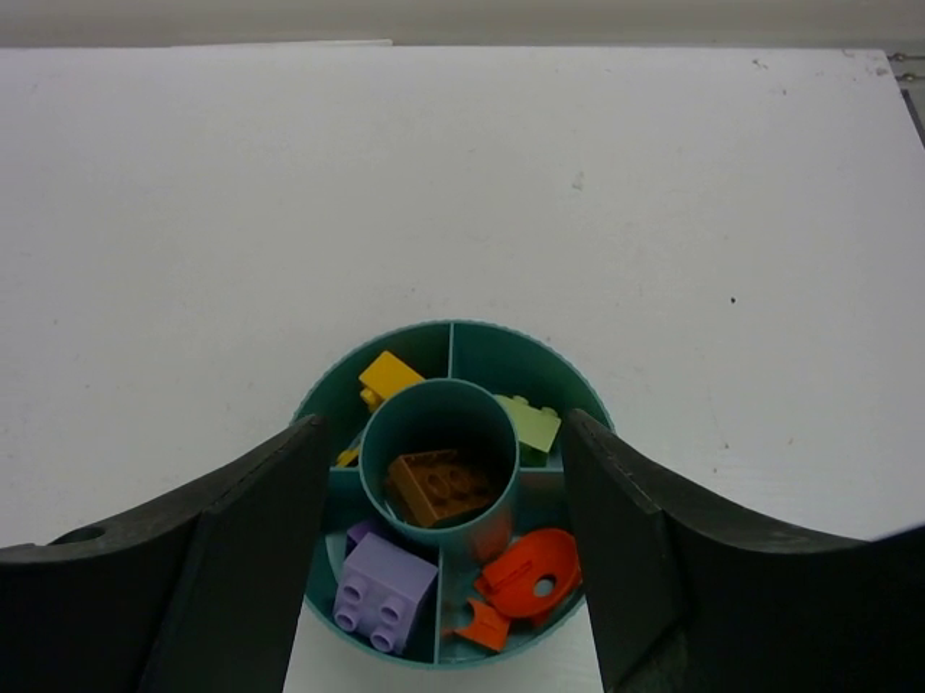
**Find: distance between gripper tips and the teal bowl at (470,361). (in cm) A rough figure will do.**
15 cm from the fingertips.

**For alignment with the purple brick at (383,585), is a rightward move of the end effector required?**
no

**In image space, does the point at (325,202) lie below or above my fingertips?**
The point at (325,202) appears above the fingertips in the photo.

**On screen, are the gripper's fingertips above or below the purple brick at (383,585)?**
The gripper's fingertips appear above the purple brick at (383,585) in the photo.

